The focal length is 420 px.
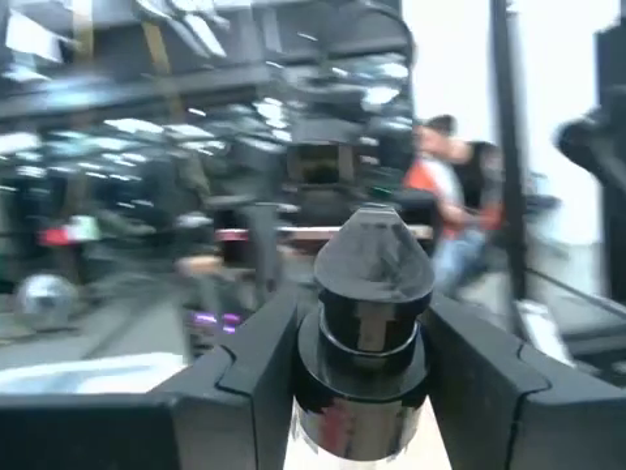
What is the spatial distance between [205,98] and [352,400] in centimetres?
437.0

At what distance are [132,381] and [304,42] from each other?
4219 mm

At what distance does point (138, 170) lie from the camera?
4.15m

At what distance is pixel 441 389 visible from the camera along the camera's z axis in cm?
8.7

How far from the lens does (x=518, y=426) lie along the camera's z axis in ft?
0.20

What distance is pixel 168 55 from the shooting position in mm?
4037

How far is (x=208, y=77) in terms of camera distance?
4.08m

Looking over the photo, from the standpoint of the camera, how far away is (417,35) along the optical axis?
4.06 m

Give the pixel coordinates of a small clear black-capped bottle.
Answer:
[373,282]

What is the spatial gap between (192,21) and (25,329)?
2.86 metres

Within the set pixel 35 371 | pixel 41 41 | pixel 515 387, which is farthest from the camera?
pixel 41 41

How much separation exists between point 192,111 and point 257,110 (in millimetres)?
628

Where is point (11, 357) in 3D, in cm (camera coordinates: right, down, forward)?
(-228.5, 92.4, 320.1)

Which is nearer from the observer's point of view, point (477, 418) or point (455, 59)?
point (477, 418)

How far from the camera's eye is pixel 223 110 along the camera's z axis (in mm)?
4124

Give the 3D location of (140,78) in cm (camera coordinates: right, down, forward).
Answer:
(-164.9, -148.9, 405.9)

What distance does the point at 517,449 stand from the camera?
0.197 ft

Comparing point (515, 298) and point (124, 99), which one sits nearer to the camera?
point (515, 298)
